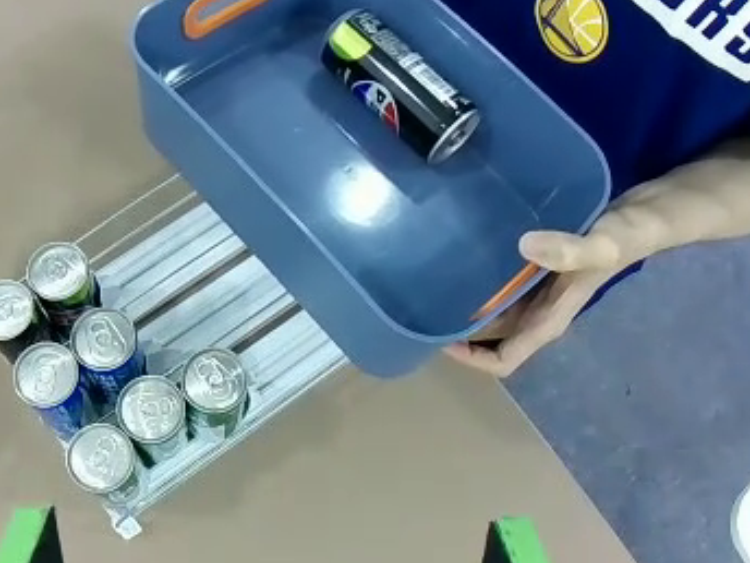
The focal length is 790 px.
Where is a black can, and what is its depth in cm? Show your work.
Location: (386, 75)
Edges: (335, 27), (463, 145)
Span in pixels = √((463 - 335)² + (145 - 27)²) = 174 px
Physical span ≈ 12.0 cm
Distance = focal length · physical span / span in pixels = 790 · 12.0 / 174 = 54.5 cm
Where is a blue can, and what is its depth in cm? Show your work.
Location: (49, 387)
Edges: (35, 407), (77, 365)
Span in pixels = √((77 - 35)² + (407 - 365)²) = 59 px
Physical span ≈ 4.6 cm
Distance = focal length · physical span / span in pixels = 790 · 4.6 / 59 = 61.6 cm
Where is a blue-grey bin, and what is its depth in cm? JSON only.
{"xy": [393, 245], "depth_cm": 51.8}
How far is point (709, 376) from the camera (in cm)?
172.3
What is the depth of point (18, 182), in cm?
79.7
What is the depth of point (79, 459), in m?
0.569
